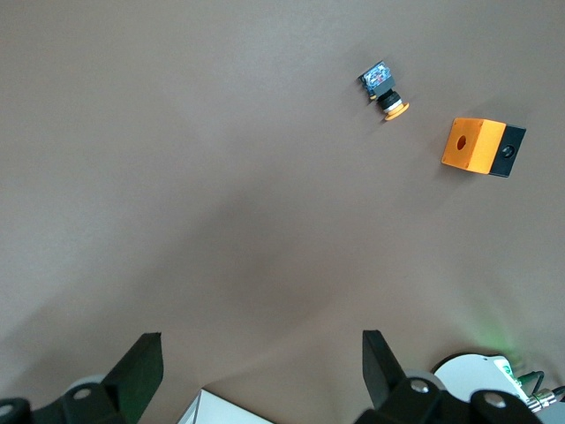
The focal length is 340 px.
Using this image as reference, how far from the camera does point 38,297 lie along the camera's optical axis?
1.860ft

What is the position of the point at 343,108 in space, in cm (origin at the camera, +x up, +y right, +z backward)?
(15.8, 8.9, -51.2)

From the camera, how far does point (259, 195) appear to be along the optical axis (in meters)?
0.543

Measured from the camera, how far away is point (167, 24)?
0.463 meters

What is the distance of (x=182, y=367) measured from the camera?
0.627m

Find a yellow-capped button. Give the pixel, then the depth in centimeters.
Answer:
[386,91], 48.3 centimeters

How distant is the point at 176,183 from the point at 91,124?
5.69 inches

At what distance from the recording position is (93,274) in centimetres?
56.2

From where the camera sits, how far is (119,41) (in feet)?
1.526

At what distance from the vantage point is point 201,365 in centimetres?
62.8

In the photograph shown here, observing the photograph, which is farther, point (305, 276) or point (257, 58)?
point (305, 276)

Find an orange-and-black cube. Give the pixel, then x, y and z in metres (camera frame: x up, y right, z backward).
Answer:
(481,148), at (0.089, 0.272, -0.468)

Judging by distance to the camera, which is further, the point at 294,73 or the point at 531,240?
the point at 531,240

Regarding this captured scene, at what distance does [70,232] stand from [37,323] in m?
0.184

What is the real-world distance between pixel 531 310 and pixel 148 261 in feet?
2.318

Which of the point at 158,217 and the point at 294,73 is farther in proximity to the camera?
the point at 158,217

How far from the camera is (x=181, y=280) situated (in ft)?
1.890

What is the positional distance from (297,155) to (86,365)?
1.744 ft

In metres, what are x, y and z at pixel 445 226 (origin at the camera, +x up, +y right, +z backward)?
(-0.022, 0.275, -0.581)
